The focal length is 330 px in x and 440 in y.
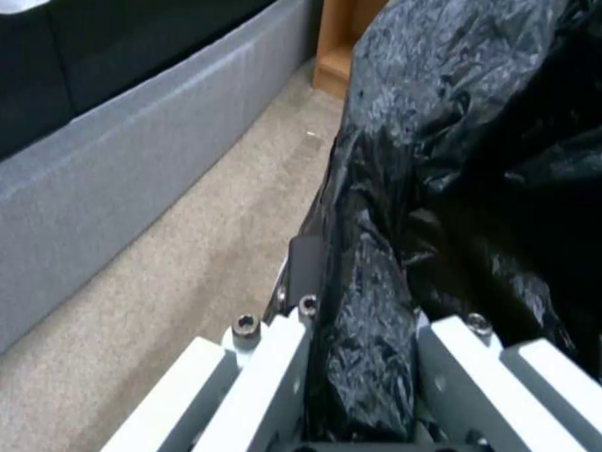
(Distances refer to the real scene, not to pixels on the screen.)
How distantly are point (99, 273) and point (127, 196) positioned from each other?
10.5 centimetres

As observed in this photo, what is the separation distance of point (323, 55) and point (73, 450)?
0.901 m

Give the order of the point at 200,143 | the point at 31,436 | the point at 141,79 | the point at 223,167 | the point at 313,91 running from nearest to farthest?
the point at 31,436
the point at 141,79
the point at 200,143
the point at 223,167
the point at 313,91

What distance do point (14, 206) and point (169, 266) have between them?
220 mm

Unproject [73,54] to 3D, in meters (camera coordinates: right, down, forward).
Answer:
(-0.282, -0.160, 0.408)

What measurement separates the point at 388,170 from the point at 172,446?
94 mm

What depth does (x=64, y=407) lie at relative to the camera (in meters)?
0.417

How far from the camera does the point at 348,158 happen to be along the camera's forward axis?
0.394 ft

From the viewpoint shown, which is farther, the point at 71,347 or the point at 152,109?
the point at 152,109

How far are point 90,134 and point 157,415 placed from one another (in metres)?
0.475

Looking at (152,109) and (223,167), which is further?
(223,167)

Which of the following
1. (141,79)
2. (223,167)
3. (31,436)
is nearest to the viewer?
(31,436)

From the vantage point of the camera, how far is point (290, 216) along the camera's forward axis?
0.674 m

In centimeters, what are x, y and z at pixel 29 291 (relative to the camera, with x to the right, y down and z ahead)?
(-35.9, 6.5, 43.3)

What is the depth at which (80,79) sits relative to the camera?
1.405 feet

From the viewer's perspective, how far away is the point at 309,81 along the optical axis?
1.020m

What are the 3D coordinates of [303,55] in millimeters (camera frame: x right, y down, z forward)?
(8, -399, 1015)

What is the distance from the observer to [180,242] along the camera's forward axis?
0.592 metres

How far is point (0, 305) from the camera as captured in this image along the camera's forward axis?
1.334 feet

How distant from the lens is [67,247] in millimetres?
459

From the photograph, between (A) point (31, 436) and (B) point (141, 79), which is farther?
(B) point (141, 79)

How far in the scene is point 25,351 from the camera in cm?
44.6
